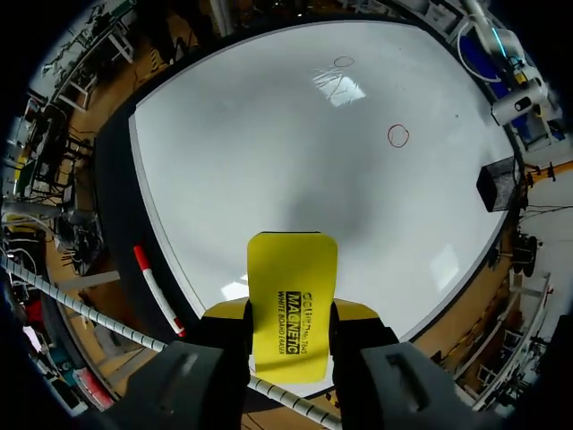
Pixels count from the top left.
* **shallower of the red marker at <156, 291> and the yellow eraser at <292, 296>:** The yellow eraser
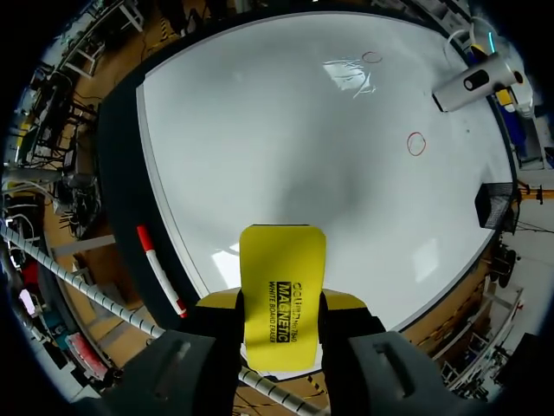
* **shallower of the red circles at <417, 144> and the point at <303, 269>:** The point at <303, 269>
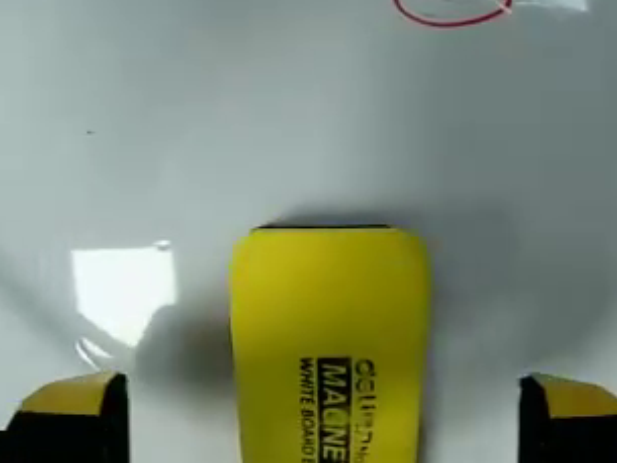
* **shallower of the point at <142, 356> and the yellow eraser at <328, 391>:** The yellow eraser at <328, 391>
